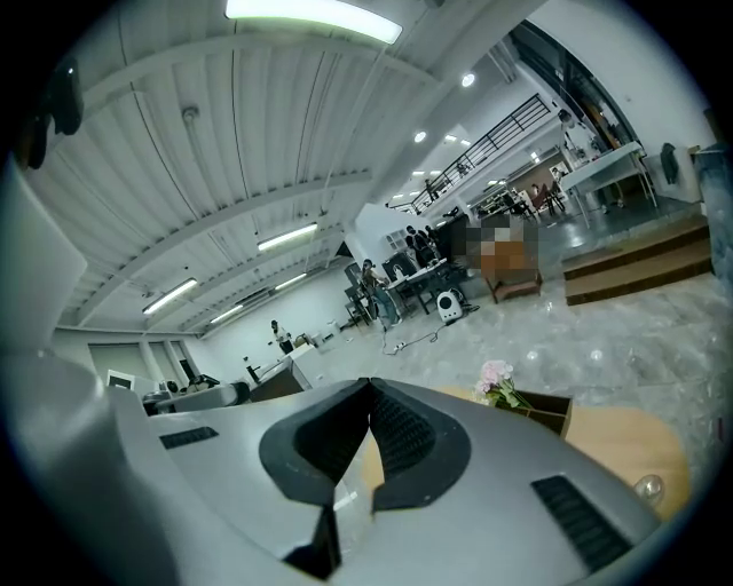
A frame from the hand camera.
**Given 20 ft, is point (252, 284) nearer the camera than that?
(a) No (b) Yes**
b

**I need to know which of point (362, 158) and point (491, 279) is farther from the camera.
(a) point (491, 279) (b) point (362, 158)**
b

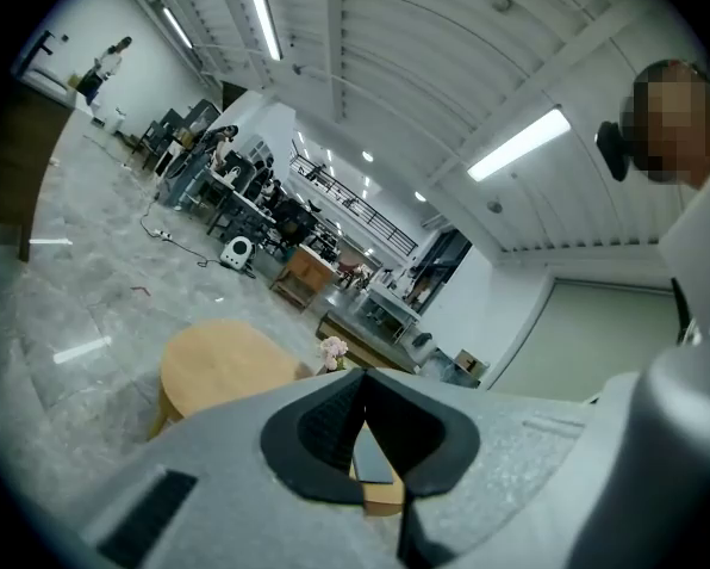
**Given 6.5 ft, is point (423, 356) nearer the camera than that?
(a) Yes (b) No**
b

**I need to know which of point (398, 268) and point (481, 319) is farther from the camera.
(a) point (481, 319) (b) point (398, 268)**
b

